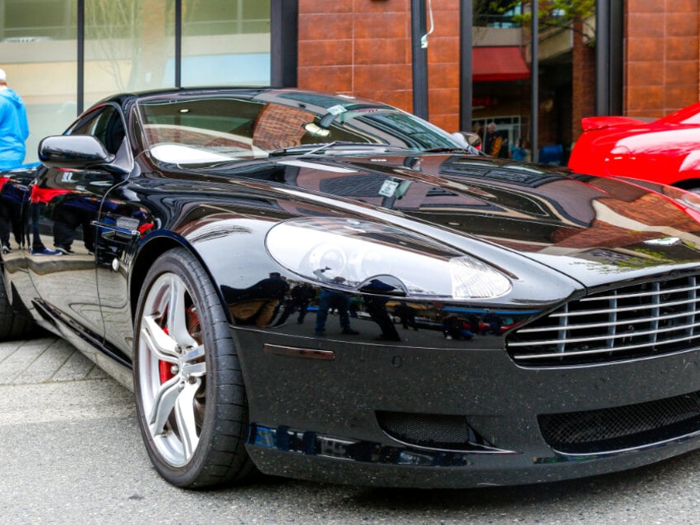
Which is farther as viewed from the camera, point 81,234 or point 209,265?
point 81,234

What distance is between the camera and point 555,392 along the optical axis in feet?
7.10

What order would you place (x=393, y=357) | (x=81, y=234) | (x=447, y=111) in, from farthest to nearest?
(x=447, y=111) > (x=81, y=234) > (x=393, y=357)

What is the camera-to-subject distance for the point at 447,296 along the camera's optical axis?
214 cm

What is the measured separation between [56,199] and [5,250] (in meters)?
1.02

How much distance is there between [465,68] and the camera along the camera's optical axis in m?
9.77

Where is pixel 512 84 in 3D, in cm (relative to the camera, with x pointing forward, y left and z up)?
(1004, -187, 204)

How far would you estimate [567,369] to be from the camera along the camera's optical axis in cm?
216

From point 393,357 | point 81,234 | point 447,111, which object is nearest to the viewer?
point 393,357

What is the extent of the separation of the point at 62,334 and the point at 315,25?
6422 mm

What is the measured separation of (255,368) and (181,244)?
0.57m

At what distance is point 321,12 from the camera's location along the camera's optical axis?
967 cm

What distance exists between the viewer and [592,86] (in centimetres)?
994

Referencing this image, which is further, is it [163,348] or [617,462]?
[163,348]

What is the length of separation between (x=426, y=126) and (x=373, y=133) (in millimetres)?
522

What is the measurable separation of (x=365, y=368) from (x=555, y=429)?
0.53 metres

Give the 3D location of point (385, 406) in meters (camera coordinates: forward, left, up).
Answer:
(2.17, -0.09, -0.36)

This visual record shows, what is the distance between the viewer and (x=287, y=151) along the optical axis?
3435 millimetres

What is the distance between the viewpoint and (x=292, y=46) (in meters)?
10.1

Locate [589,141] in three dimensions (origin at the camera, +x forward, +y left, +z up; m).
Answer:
(5.70, -1.57, 0.79)

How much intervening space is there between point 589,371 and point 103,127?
106 inches

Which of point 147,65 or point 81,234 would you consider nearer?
point 81,234

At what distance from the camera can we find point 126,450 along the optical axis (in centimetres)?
305
